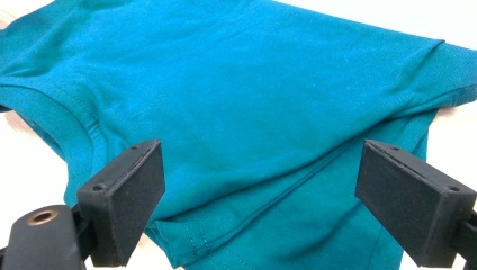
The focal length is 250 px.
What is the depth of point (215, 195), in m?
0.136
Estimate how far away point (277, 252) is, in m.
0.116
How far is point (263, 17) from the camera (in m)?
0.224
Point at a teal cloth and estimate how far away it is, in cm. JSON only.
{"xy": [253, 113], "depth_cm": 16.4}
